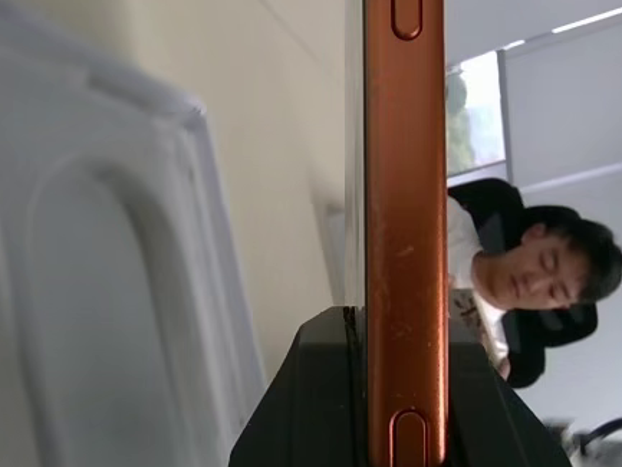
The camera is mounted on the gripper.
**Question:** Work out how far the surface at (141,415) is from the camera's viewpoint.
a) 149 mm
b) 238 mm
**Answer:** a

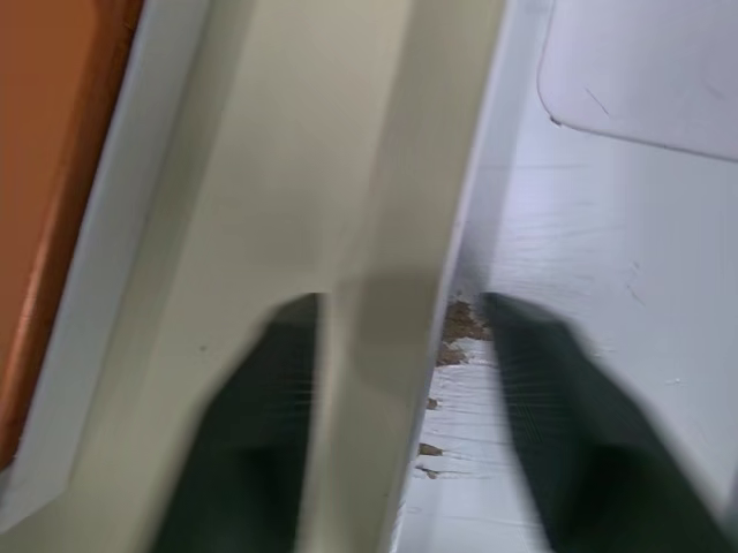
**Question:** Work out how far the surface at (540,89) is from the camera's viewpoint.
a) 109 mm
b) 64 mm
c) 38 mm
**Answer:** a

